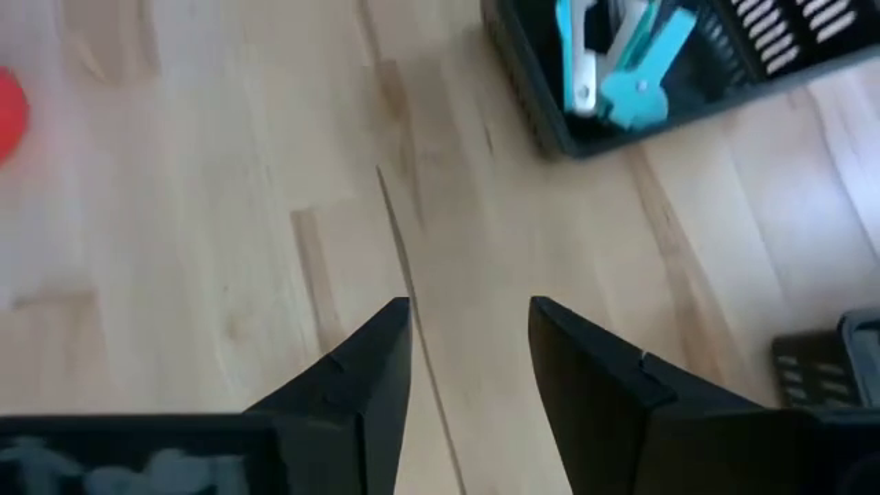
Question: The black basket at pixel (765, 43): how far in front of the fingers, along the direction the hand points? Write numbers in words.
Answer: Fifteen centimetres

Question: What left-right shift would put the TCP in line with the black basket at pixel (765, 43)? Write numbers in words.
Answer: Fifteen centimetres right

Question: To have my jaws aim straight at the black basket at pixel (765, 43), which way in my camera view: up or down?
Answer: Up

